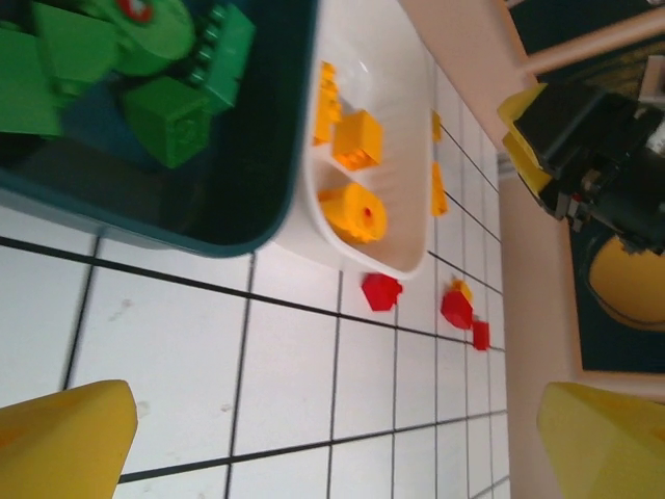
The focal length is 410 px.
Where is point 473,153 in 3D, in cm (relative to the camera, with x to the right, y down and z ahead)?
(24.2, -16.7, 69.6)

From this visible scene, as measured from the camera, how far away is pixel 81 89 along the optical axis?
0.173 m

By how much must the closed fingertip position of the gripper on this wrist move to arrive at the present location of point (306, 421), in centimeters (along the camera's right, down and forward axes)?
(-1.9, 9.0, 20.7)

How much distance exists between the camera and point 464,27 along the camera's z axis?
54.2 centimetres

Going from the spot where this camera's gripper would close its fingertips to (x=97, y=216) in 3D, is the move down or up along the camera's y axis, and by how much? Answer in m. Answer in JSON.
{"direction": "up", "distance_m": 0.046}

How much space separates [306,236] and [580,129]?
0.197m

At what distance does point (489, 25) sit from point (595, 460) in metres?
0.593

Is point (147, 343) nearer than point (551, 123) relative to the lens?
Yes

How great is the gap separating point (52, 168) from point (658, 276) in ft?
2.699

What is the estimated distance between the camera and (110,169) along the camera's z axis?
205 millimetres

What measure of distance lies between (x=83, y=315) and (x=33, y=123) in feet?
0.285

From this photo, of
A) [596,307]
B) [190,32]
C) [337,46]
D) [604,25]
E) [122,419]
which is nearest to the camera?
[122,419]

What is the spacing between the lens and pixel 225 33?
23.4cm

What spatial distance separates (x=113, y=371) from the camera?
0.650 feet

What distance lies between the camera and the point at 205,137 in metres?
0.236

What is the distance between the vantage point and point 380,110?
409mm

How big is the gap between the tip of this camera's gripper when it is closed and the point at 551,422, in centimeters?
4.8

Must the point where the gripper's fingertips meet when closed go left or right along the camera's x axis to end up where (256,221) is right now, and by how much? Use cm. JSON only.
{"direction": "left", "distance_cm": 3.9}

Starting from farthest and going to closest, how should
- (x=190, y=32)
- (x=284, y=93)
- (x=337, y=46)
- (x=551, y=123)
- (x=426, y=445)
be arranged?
(x=426, y=445)
(x=337, y=46)
(x=551, y=123)
(x=284, y=93)
(x=190, y=32)

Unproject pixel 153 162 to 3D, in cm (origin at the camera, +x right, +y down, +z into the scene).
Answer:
(-9.7, -4.9, 22.4)

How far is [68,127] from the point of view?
0.191m

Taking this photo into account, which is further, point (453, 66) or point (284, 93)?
point (453, 66)

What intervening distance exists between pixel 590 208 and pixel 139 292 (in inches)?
11.86

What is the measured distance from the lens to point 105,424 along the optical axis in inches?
3.28

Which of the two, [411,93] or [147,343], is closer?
[147,343]

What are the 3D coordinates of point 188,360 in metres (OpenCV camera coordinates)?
(-0.080, 0.061, 0.231)

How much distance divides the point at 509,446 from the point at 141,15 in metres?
0.793
